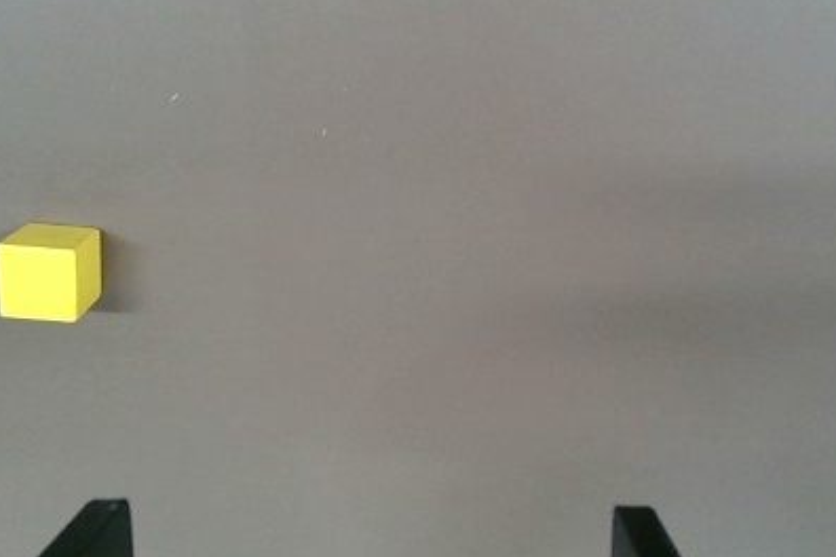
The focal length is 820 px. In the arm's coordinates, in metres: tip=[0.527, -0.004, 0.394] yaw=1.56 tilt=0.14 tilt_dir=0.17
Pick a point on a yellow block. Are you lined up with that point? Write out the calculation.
Yellow block: pixel (45, 262)
Going straight down, the gripper lands at: (396, 169)
Gap right in the picture: about -0.220 m
Gap up in the picture: about -0.046 m
Picture right, in the arm's axes = (cos(yaw), sin(yaw)) = (cos(1.56), sin(1.56)) = (0.011, 1.000)
Picture up, in the arm's axes = (-sin(yaw), cos(yaw)) = (-1.000, 0.011)
Move = gap right * picture right + gap up * picture up = -0.220 * (0.011, 1.000) + (-0.046) * (-1.000, 0.011) = (0.044, -0.221) m
Goal = tip + move = (0.527, -0.004) + (0.044, -0.221) = (0.571, -0.225) m
Distance to move = sqrt(0.044^2 + (-0.221)^2) = 0.225 m
Lined up (within 0.02 m)? 0.225 >= 0.02, so no
